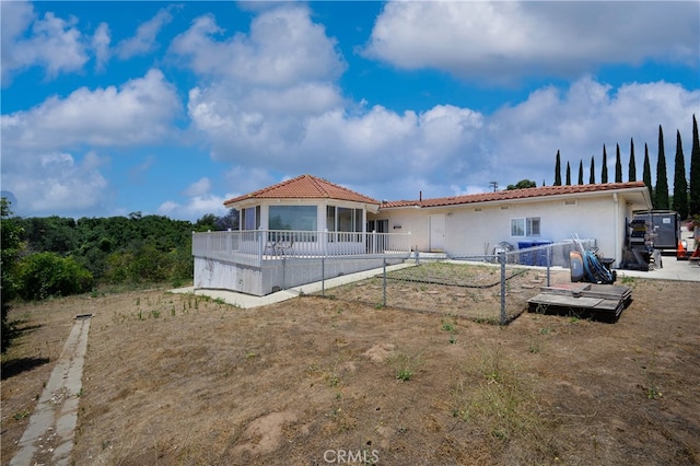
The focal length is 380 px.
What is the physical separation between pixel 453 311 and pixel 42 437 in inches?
277

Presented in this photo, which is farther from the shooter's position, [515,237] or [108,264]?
[108,264]

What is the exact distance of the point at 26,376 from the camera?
670cm

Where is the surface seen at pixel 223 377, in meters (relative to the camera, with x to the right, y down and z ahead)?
(-1.80, 2.07, 5.38)

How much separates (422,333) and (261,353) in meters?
2.84

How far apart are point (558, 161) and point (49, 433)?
181ft

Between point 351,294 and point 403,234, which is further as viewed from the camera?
point 403,234

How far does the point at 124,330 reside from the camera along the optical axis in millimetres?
9398

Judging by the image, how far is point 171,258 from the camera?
28.7 metres

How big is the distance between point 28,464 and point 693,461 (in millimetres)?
5927

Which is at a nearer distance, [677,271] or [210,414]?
[210,414]

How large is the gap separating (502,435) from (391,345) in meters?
2.96

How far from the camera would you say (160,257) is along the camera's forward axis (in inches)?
1113

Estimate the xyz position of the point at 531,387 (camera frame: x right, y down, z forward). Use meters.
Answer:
(2.00, 1.71, 4.18)

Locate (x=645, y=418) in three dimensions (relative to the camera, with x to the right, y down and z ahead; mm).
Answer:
(2750, 1723, 3508)

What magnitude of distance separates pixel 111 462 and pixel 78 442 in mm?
875

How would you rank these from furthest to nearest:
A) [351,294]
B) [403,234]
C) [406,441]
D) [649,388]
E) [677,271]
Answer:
[403,234]
[677,271]
[351,294]
[649,388]
[406,441]

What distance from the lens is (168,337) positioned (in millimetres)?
8023

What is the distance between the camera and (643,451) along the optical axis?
304cm

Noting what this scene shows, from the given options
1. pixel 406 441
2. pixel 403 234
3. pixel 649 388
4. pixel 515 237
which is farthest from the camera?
pixel 403 234

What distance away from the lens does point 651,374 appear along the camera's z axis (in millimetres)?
4512

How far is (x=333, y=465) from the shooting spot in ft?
10.3

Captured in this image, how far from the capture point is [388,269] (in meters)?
15.1
